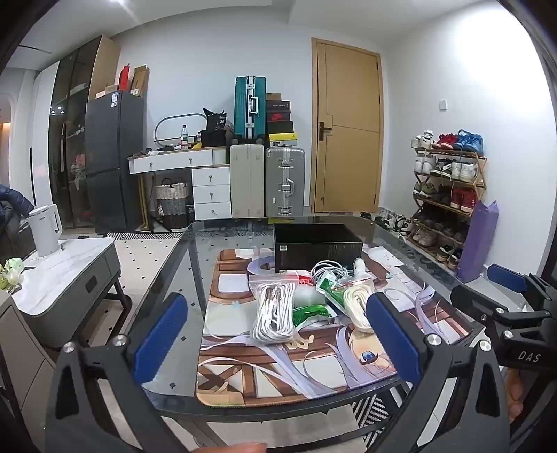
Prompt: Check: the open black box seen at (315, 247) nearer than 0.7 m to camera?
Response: Yes

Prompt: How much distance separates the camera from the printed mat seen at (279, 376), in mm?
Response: Approximately 206 mm

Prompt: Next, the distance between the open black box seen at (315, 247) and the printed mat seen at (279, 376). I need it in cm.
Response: Approximately 24.5 cm

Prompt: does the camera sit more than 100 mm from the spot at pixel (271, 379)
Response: Yes

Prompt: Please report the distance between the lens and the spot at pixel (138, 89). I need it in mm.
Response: Approximately 1611 mm

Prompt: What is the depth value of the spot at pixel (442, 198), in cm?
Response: Approximately 129.6 cm

